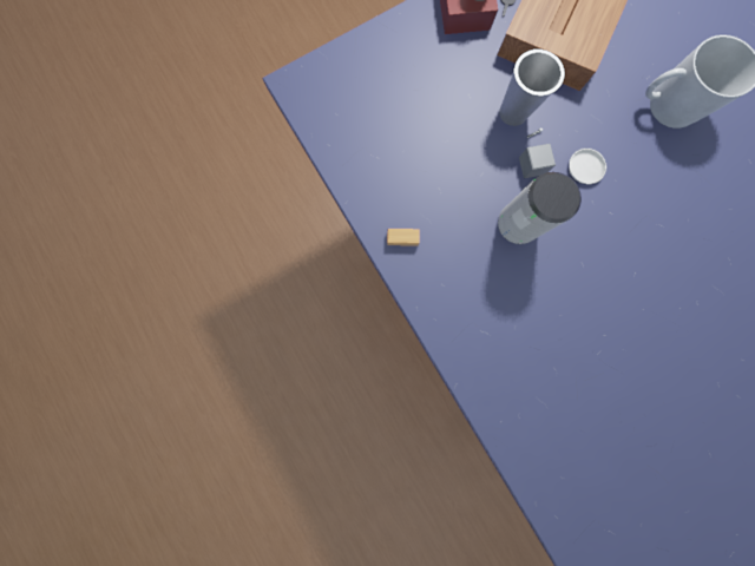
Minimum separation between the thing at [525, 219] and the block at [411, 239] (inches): 4.9
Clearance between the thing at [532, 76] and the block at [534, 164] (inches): 2.0
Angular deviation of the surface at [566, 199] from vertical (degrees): 90
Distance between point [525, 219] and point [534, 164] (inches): 4.8
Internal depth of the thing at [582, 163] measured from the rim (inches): 0.3
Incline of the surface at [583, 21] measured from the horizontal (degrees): 0
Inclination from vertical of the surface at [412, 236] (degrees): 89
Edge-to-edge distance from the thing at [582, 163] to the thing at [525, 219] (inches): 3.2
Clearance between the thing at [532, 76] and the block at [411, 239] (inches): 9.0
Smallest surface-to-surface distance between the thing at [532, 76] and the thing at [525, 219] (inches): 4.7
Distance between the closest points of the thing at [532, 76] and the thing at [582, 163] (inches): 3.6
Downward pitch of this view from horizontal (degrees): 83
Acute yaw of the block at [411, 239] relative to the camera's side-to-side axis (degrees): 1
